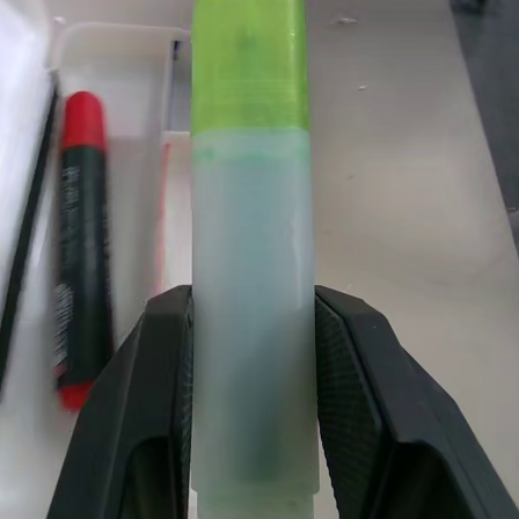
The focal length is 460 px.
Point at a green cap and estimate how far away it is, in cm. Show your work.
Location: (250, 57)
Edges: (192, 63), (305, 58)
Apparent size = sqrt((305 - 192)**2 + (63 - 58)**2) = 113 px
True size ~ 2.3 cm
Depth = focal length * true size / apparent size = 460 * 2.3 / 113 = 9.4 cm
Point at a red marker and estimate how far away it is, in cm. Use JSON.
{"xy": [81, 243], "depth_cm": 15.4}
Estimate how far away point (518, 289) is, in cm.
17.3
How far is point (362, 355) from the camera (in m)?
0.067
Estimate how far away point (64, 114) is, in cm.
18.5
